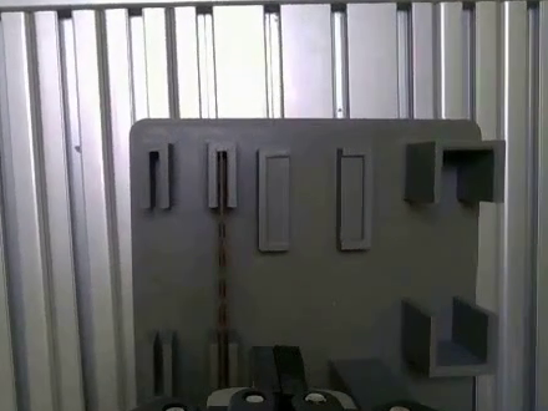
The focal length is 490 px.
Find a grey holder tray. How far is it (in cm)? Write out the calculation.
Pixel: (351, 213)
Opposite edges: (134, 253), (476, 270)
Span in pixels = √((476 − 134)² + (270 − 253)²) = 342 px
Real span ≈ 20.4 cm
Depth = focal length × real span ÷ span in pixels = 490 × 20.4 ÷ 342 = 29.2 cm
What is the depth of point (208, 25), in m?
0.28
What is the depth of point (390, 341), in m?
0.29
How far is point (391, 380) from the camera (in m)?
0.27
